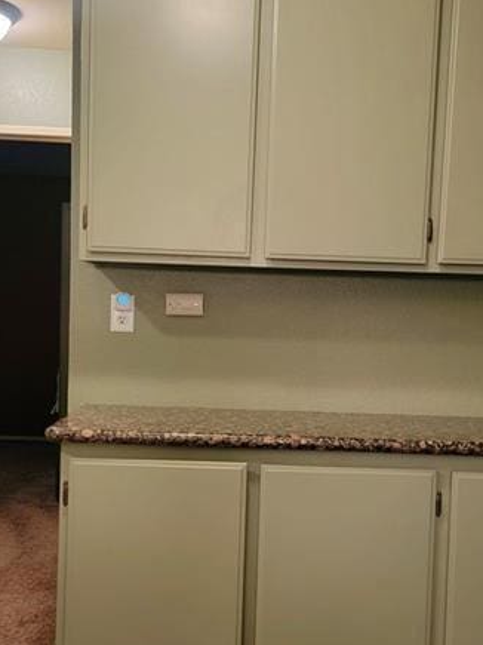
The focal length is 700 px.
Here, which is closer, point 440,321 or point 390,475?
point 390,475

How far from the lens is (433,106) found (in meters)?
2.05

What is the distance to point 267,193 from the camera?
6.68 feet

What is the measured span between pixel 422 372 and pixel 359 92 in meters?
0.90

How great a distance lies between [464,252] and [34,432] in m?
5.53

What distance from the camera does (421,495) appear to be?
185 cm

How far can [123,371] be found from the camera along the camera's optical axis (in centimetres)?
228

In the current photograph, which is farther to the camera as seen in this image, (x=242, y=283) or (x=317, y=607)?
(x=242, y=283)

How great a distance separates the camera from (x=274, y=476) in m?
1.84

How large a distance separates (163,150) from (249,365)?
73 centimetres

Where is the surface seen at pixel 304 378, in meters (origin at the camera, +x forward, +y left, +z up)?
(2.31, -0.21, -0.19)

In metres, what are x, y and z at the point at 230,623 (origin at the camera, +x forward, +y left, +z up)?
(1.83, 0.03, -0.81)

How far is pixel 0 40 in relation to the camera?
3.40 metres

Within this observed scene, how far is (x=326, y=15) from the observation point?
2.03 meters

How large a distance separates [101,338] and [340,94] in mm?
1033

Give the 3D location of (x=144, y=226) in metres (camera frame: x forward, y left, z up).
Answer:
(2.03, 0.28, 0.27)

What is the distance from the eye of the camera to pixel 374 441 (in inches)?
72.6

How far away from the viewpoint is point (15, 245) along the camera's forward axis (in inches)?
266

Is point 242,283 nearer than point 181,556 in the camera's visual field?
No

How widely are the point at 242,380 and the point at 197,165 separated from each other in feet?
2.31

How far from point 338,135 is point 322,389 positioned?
80 cm
